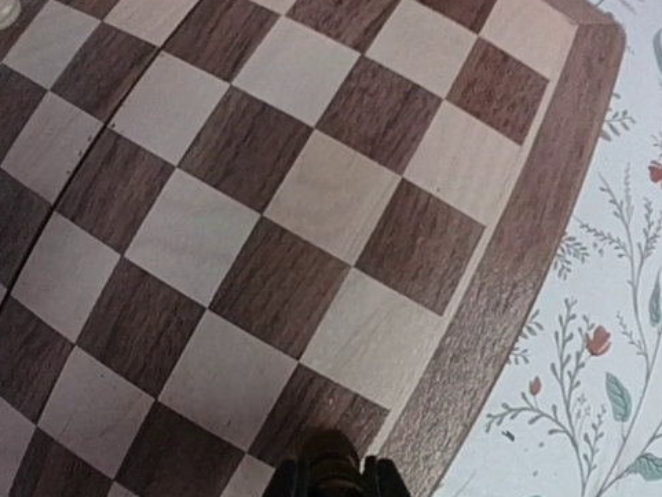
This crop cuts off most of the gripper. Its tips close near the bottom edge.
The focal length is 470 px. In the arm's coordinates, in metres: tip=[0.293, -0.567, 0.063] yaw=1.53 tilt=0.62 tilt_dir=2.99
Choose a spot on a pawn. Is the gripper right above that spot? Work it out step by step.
Pawn: at (0, 6)
Going straight down, the gripper lands at: (327, 443)
Error right in the picture ≈ -0.124 m
Error up in the picture ≈ 0.143 m
Picture right, in the arm's axes = (cos(yaw), sin(yaw)) = (cos(1.53), sin(1.53)) = (0.041, 0.999)
Picture up, in the arm's axes = (-sin(yaw), cos(yaw)) = (-0.999, 0.041)
Move = error right * picture right + error up * picture up = -0.124 * (0.041, 0.999) + 0.143 * (-0.999, 0.041) = (-0.148, -0.118) m
Goal = tip + move = (0.293, -0.567) + (-0.148, -0.118) = (0.145, -0.685) m
Length of the move = sqrt((-0.148)^2 + (-0.118)^2) = 0.189 m
Lined up (within 0.02 m)? 0.189 >= 0.02, so no
